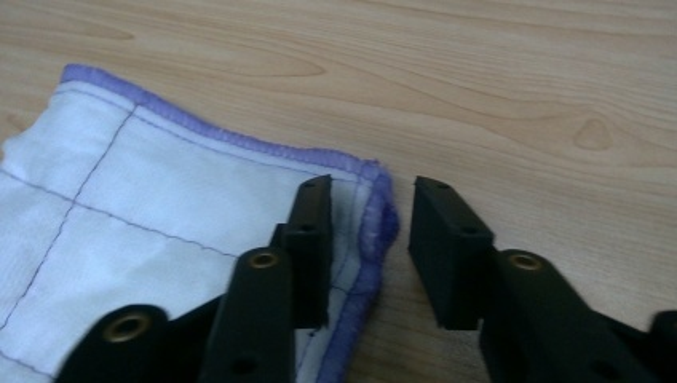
<question>What is the depth value of pixel 283,82? I need it in mm. Answer in a sentence.</question>
<answer>The depth of pixel 283,82 is 147 mm.</answer>
<question>If I'm looking through this camera, how far away is pixel 336,329? I need it in mm. Answer in a sentence.</question>
<answer>The depth of pixel 336,329 is 97 mm.</answer>
<question>Which is nearest the camera out of pixel 213,37 and pixel 468,192? Answer in a sentence.</question>
<answer>Looking at pixel 213,37 and pixel 468,192, what sits nearer the lens is pixel 468,192.</answer>
<question>Tell me the distance from the camera to pixel 350,16. I need it in mm. Answer in a sentence.</question>
<answer>Along the camera's viewing axis, pixel 350,16 is 163 mm out.</answer>
<question>I want to know how far pixel 123,85 is from the camera. I need it in mm. Answer in a sentence.</question>
<answer>By my estimate, pixel 123,85 is 114 mm from the camera.</answer>
<question>How far is pixel 609,138 from where the picture was taken? I need it in mm. Answer in a sentence.</question>
<answer>Relative to the camera, pixel 609,138 sits at a depth of 124 mm.</answer>
